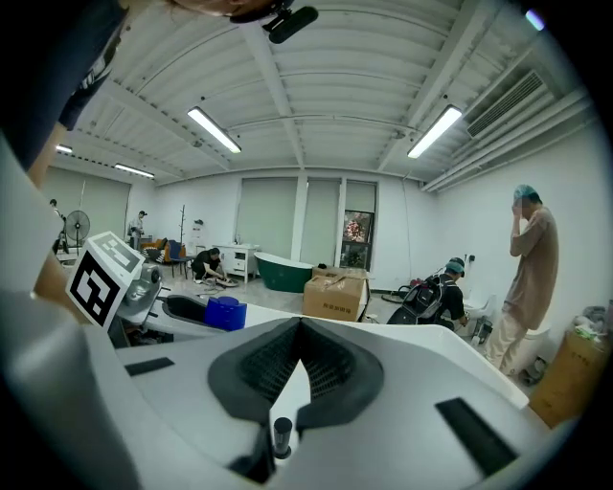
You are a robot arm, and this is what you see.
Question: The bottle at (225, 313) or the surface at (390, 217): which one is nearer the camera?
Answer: The bottle at (225, 313).

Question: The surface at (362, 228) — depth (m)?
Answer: 3.27 m.

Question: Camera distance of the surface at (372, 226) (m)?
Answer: 3.21 m.

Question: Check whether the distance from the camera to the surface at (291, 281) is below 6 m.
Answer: Yes.

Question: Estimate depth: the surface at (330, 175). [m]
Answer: 3.14 m.

